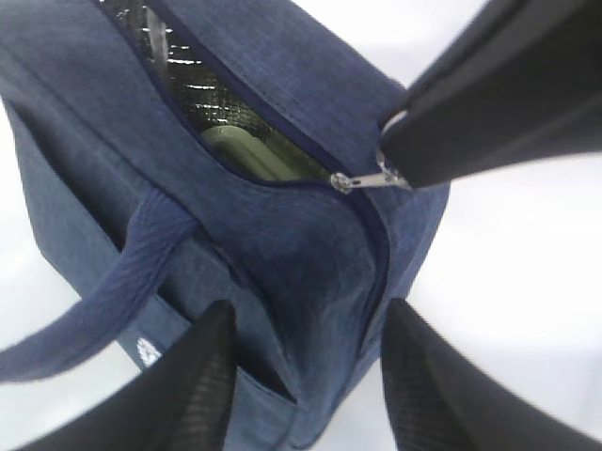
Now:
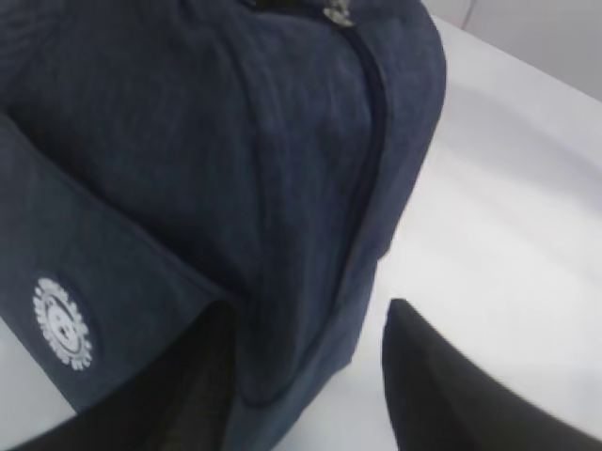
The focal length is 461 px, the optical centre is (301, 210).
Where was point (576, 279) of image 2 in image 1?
[593, 281]
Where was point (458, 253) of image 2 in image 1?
[479, 260]
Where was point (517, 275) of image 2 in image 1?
[534, 281]
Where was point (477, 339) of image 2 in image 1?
[486, 348]
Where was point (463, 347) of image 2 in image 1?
[472, 355]
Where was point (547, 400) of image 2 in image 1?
[542, 403]
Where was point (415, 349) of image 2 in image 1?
on the gripper
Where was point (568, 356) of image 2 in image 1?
[570, 361]
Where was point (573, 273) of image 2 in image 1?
[591, 275]
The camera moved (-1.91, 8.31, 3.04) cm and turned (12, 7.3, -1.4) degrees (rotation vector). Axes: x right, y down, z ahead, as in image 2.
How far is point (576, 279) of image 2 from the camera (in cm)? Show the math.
Match in image 1: (593, 281)
Lens distortion: small
Corrected for the turn = (593, 281) rotated by (-12, -7.3, 1.4) degrees = (527, 382)
Disparity in y = 382 - 279 = 103 px
Pixels from centre = 382 - 210 = 172 px
Depth = (focal length × move down - pixels from centre × move ahead) / disparity = (461 × 8.31 - 172 × 3.04) / 103 = (3830.91 - 522.88) / 103 = 3308.03 / 103 = 32.1 cm
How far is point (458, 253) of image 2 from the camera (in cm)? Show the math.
Match in image 1: (479, 260)
Lens distortion: small
Corrected for the turn = (479, 260) rotated by (-12, -7.3, 1.4) degrees = (418, 361)
Disparity in y = 361 - 253 = 108 px
Pixels from centre = 361 - 210 = 151 px
Depth = (focal length × move down - pixels from centre × move ahead) / disparity = (461 × 8.31 - 151 × 3.04) / 108 = (3830.91 - 459.04) / 108 = 3371.87 / 108 = 31.2 cm
